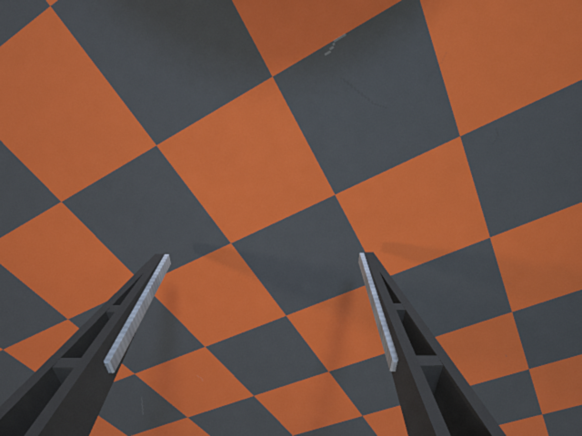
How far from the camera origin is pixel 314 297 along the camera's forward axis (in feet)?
0.45

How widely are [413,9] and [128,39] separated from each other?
3.00 inches

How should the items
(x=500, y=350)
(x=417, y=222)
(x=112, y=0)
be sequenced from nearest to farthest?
1. (x=112, y=0)
2. (x=417, y=222)
3. (x=500, y=350)

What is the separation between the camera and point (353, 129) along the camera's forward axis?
102mm

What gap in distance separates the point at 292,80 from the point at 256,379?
139 mm

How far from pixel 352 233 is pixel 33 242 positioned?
119mm

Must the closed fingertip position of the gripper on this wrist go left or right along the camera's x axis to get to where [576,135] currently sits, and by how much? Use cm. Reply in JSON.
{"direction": "right", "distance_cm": 9.7}

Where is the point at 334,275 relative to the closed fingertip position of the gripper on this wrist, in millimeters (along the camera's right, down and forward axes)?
(26, 9, 18)

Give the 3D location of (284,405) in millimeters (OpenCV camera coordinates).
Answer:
(-4, 99, 176)

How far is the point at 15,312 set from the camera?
0.14m

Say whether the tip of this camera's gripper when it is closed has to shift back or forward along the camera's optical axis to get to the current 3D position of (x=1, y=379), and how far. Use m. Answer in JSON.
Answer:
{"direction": "forward", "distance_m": 0.053}

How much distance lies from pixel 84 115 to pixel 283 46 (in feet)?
0.21

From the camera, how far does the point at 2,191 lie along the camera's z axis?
0.375 feet

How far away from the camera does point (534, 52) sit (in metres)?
0.09

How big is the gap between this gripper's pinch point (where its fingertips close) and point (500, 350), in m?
0.12

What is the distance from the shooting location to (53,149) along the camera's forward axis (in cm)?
10.7

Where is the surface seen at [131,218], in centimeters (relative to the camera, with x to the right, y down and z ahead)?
(-5.7, 0.0, 11.9)

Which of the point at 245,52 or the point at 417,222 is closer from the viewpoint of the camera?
the point at 245,52

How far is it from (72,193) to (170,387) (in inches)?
4.30

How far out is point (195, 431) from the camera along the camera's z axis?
0.19 meters

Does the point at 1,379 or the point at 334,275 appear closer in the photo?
the point at 334,275

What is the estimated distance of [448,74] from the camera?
94 millimetres

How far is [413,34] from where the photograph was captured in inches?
3.53

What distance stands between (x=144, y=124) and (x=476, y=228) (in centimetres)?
11.8

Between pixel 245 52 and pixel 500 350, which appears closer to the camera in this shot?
pixel 245 52

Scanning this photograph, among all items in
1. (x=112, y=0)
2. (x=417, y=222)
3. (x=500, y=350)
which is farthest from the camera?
(x=500, y=350)

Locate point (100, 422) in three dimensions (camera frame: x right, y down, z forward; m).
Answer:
(-0.106, 0.114, 0.186)
